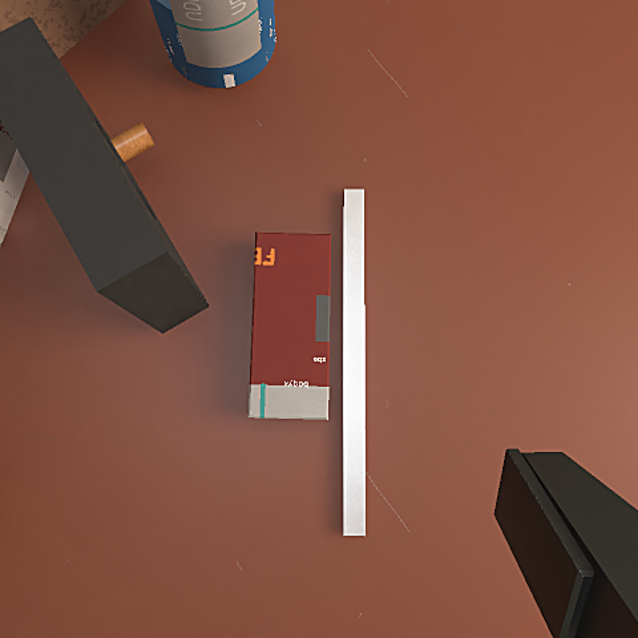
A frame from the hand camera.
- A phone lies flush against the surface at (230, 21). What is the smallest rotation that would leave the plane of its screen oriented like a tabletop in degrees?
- 90 degrees
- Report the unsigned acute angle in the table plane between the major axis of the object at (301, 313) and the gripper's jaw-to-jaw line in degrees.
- 88 degrees
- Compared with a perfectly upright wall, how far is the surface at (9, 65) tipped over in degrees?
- 90 degrees
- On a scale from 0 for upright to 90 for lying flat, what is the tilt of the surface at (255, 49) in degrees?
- 0 degrees
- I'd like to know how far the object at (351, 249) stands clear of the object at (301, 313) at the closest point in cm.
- 0.6 cm
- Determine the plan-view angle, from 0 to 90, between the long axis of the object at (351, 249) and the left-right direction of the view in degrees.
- 89 degrees
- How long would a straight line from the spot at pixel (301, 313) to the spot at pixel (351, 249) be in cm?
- 4.0 cm
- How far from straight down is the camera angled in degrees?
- 10 degrees
